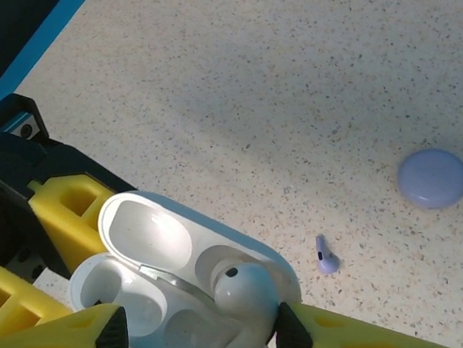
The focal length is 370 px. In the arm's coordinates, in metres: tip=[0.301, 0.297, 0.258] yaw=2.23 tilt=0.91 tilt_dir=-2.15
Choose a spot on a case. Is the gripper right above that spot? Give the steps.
Case: at (141, 228)
Spot straight below the gripper: (212, 322)
Gap right in the image ≈ -0.017 m
Gap up in the image ≈ 0.025 m
Image right, in the arm's axes = (cos(yaw), sin(yaw)) = (cos(2.23), sin(2.23)) = (-0.612, 0.790)
Image up, in the arm's axes = (-sin(yaw), cos(yaw)) = (-0.790, -0.612)
Move = gap right × image right + gap up × image up = -0.017 × (-0.612, 0.790) + 0.025 × (-0.790, -0.612) = (-0.009, -0.029) m
Goal = tip + move = (0.301, 0.297) + (-0.009, -0.029) = (0.292, 0.268) m
Distance to move = √((-0.009)² + (-0.029)²) = 0.030 m
Lined up (within 0.02 m)? 0.030 ≥ 0.02, so no
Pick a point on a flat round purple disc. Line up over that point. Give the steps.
Flat round purple disc: at (433, 178)
Spot straight below the gripper: (212, 322)
Gap right in the image ≈ 0.105 m
Gap up in the image ≈ 0.108 m
Image right, in the arm's axes = (cos(yaw), sin(yaw)) = (cos(2.23), sin(2.23)) = (-0.612, 0.790)
Image up, in the arm's axes = (-sin(yaw), cos(yaw)) = (-0.790, -0.612)
Move = gap right × image right + gap up × image up = 0.105 × (-0.612, 0.790) + 0.108 × (-0.790, -0.612) = (-0.150, 0.017) m
Goal = tip + move = (0.301, 0.297) + (-0.150, 0.017) = (0.151, 0.314) m
Distance to move = √((-0.150)² + 0.017²) = 0.151 m
Lined up to begin with (within 0.02 m)? 0.151 ≥ 0.02, so no
